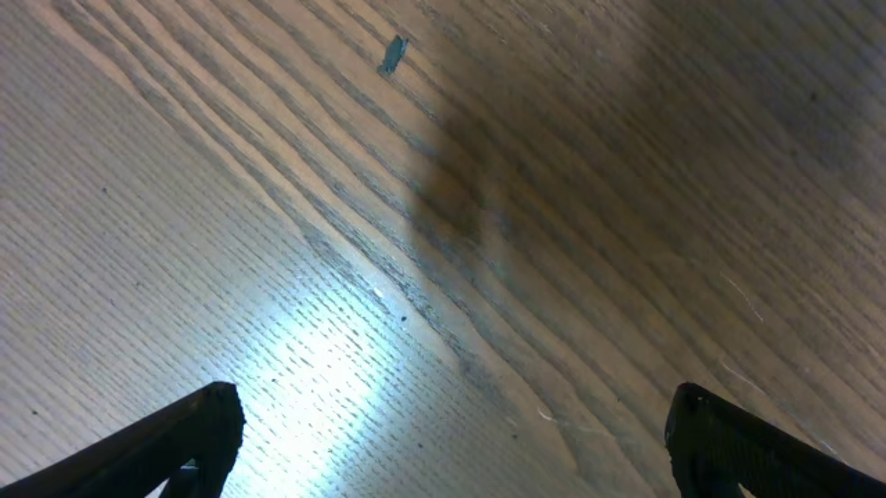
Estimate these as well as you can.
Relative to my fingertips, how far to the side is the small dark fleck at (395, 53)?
From here, 18mm to the left.

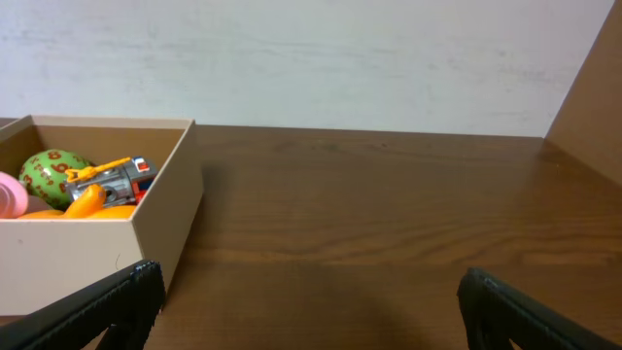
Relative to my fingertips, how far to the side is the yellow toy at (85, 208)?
From here, 199mm to the left.

